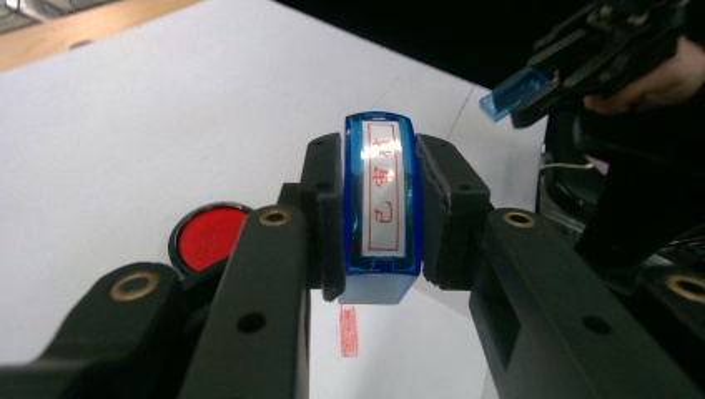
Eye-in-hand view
> Can you estimate how far point (213, 235) is from the blue stamp at pixel (379, 188)? Tell me briefly.
About 193 mm.
> the blue stamp at pixel (379, 188) further than 200 mm from cam
Write 1 for yes and 0 for no.
0
> Depth check: is point (122, 336) in front of point (494, 163) from the camera's point of view? Write 1 for yes and 0 for no.
1
> Estimate the real-world distance between point (245, 170) and point (381, 177). Tell me briefly.
Just about 245 mm.
